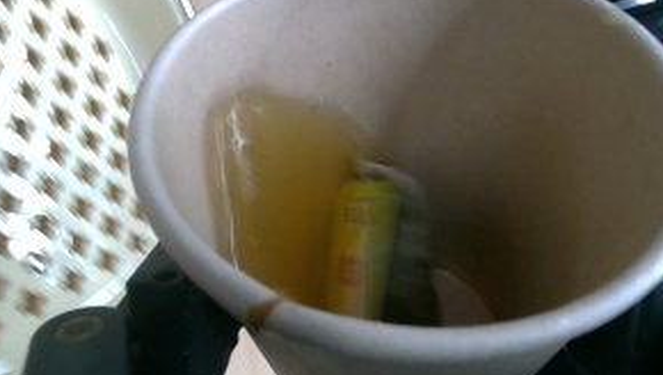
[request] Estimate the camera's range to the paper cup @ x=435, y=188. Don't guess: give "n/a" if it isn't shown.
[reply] 0.132 meters.
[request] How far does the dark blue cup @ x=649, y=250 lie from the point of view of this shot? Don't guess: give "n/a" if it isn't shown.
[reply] n/a
